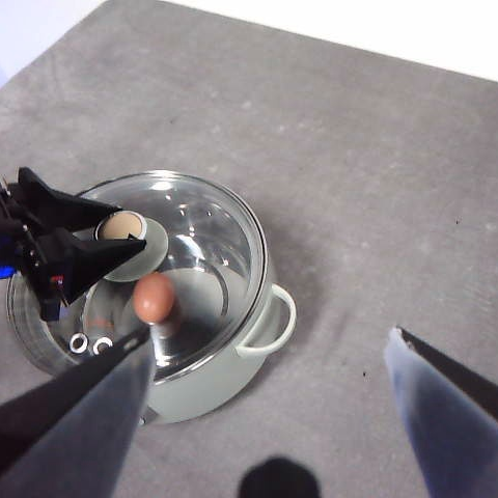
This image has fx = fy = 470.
Q: If only the right half of the picture were kept, would the egg located at 155,297 be cropped out?
A. yes
B. no
A: A
Q: Counting everything to the gripper's left as seen by the camera, is the egg located at 155,297 one of the things counted?
A. no
B. yes
A: B
